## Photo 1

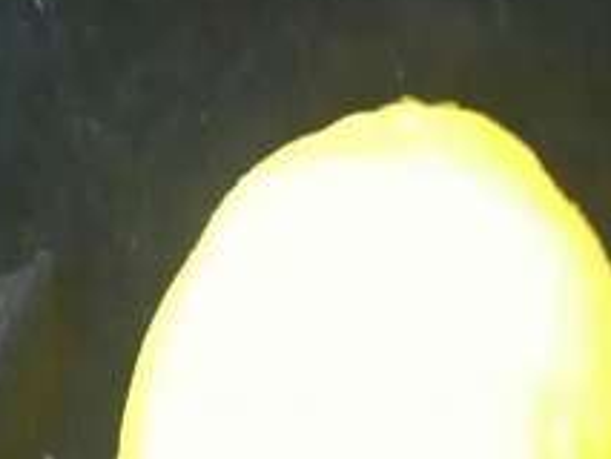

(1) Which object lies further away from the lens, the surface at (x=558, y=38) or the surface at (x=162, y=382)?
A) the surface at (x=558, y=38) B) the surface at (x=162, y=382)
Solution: A) the surface at (x=558, y=38)
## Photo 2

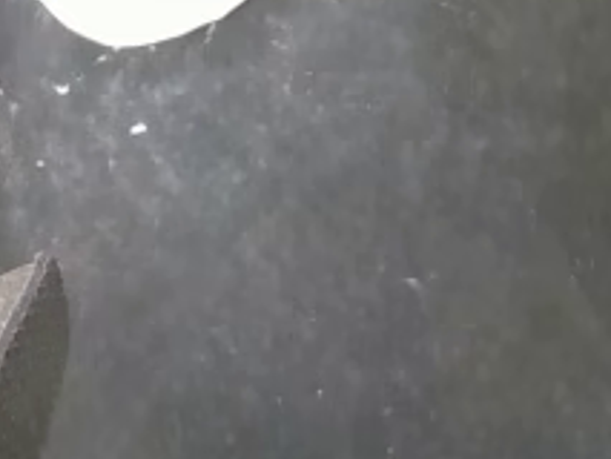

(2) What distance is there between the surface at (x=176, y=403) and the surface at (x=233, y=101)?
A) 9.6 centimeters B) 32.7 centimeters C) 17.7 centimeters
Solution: A) 9.6 centimeters
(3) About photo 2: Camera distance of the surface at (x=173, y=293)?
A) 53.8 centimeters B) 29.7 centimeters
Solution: B) 29.7 centimeters
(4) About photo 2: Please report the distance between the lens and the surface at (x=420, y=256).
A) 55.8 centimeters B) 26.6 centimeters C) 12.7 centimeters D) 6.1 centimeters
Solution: B) 26.6 centimeters
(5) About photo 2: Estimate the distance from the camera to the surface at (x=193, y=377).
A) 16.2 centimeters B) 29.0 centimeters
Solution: B) 29.0 centimeters
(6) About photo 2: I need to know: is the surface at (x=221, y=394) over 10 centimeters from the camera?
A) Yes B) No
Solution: A) Yes
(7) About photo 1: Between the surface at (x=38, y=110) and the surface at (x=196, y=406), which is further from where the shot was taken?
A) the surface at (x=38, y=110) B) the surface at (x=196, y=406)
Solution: A) the surface at (x=38, y=110)
